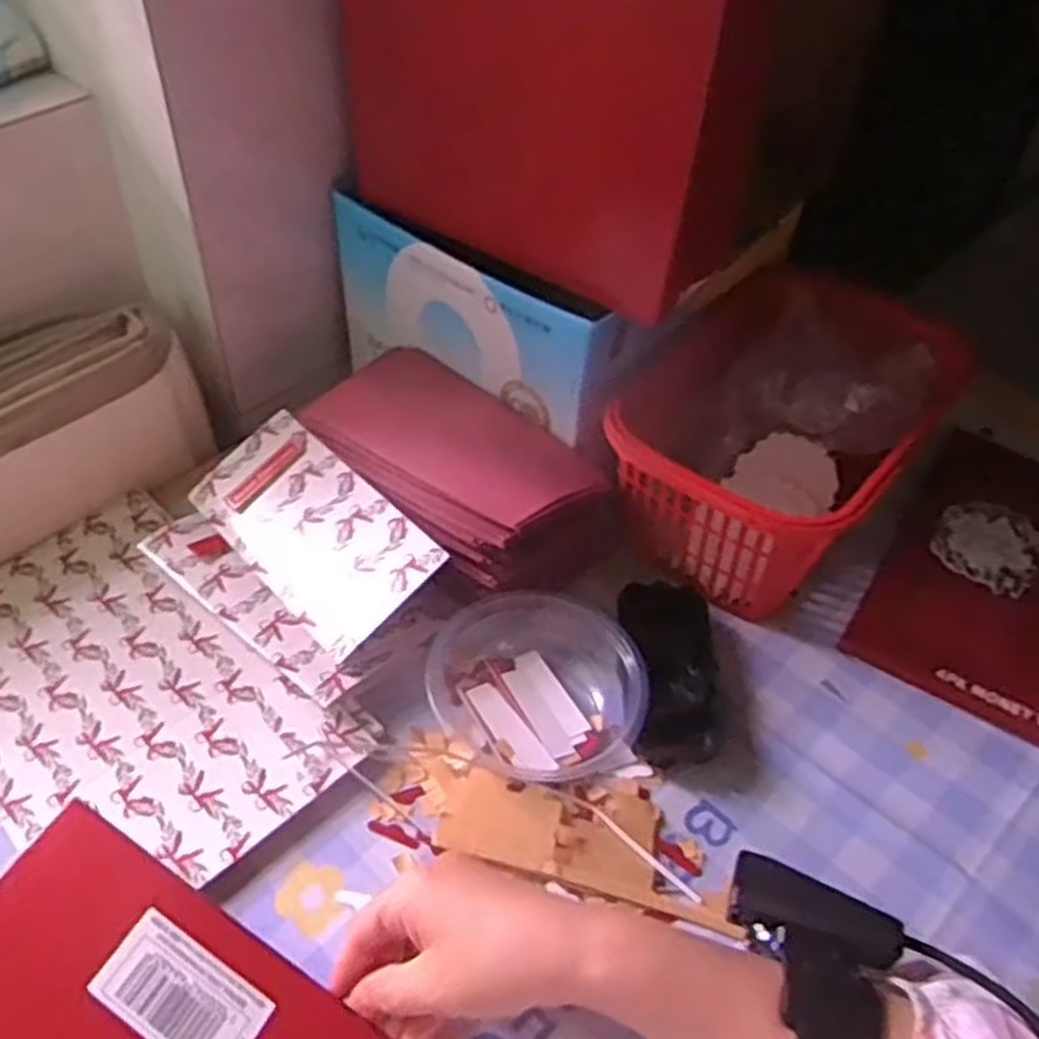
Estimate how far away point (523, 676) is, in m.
0.50
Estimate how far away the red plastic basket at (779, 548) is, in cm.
58.3
